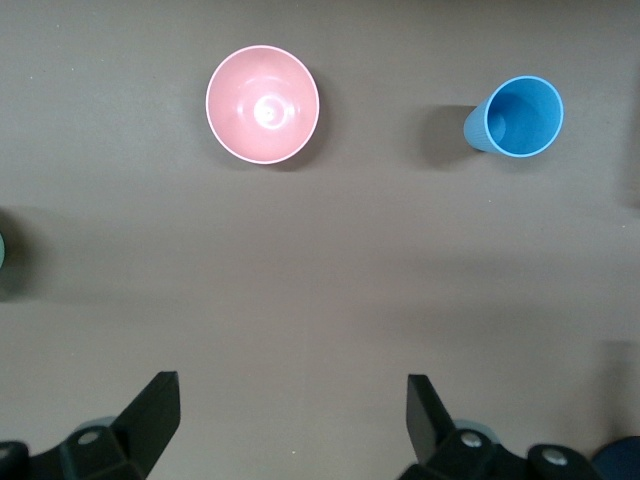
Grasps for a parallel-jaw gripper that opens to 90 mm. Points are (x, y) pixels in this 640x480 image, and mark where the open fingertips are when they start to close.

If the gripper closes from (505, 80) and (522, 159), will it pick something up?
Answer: Yes

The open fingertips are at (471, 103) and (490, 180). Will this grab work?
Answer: No

